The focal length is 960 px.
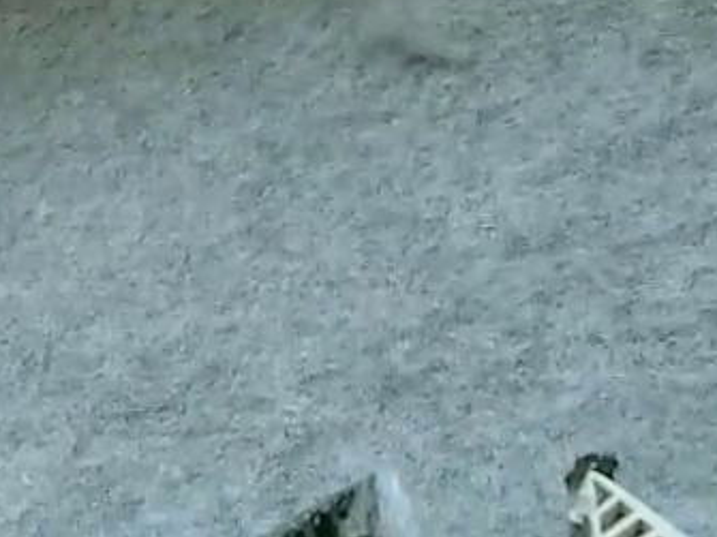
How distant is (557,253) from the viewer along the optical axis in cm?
23.4

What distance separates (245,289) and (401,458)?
2.84 inches

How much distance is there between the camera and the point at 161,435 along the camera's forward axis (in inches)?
9.72

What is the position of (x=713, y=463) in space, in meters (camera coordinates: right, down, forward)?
(0.072, 0.040, 0.191)

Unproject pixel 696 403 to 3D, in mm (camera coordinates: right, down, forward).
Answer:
(72, 28, 200)

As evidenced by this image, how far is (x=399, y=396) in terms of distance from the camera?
0.746ft

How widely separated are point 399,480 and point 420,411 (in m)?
0.017

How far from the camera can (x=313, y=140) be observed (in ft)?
0.940

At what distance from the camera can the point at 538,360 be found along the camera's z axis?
0.720ft

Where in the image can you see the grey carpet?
[255, 174]

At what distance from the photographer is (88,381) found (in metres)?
0.266

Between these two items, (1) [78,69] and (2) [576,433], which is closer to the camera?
(2) [576,433]

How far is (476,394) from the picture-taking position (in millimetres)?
220

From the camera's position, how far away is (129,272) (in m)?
0.284

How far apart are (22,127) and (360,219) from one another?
14.3cm

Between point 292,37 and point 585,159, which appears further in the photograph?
point 292,37

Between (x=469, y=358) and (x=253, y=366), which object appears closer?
(x=469, y=358)

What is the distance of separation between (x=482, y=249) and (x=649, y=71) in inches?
2.57
